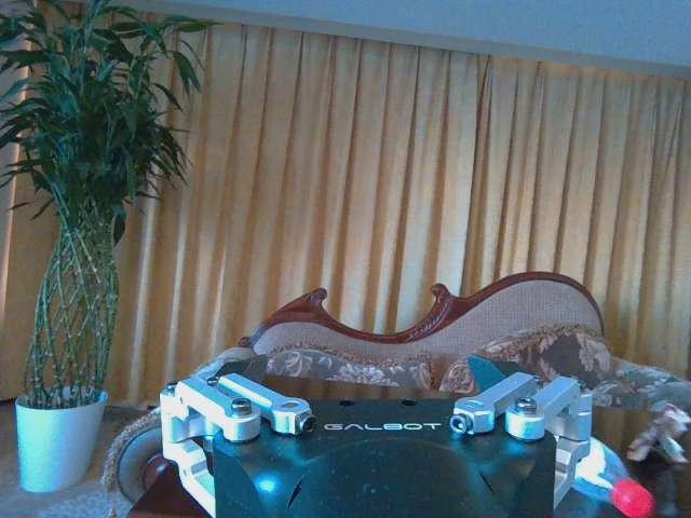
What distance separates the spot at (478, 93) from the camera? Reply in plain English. The photo places the spot at (478, 93) at a depth of 255 cm.
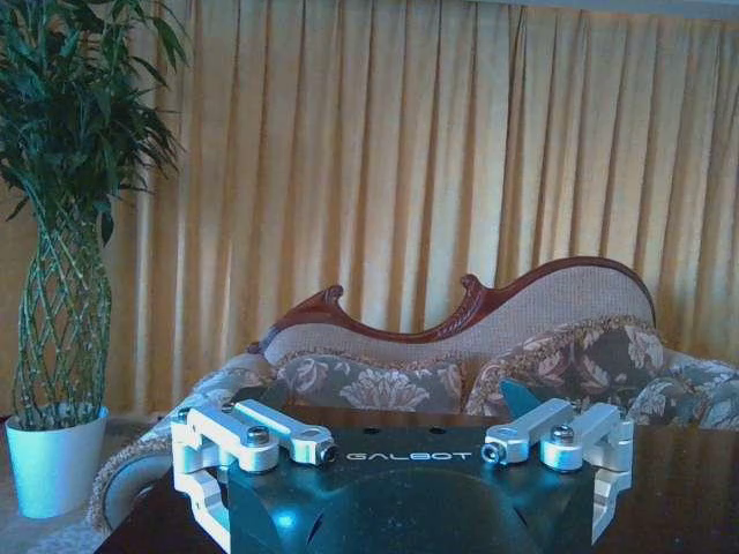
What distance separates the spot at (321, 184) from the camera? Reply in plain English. The photo places the spot at (321, 184) at a depth of 239 cm.
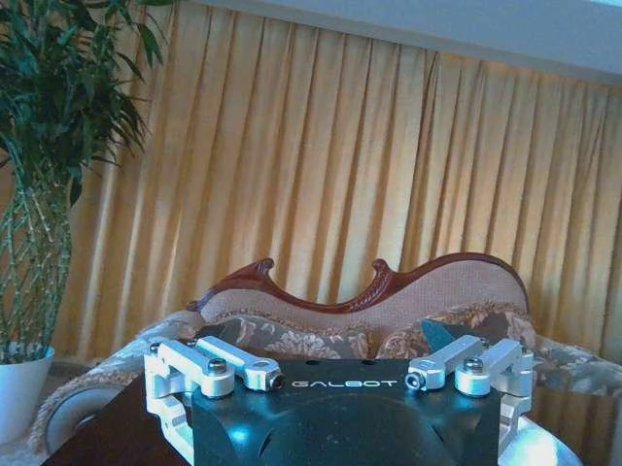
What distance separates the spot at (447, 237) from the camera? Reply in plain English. The photo places the spot at (447, 237) at a depth of 254 cm.
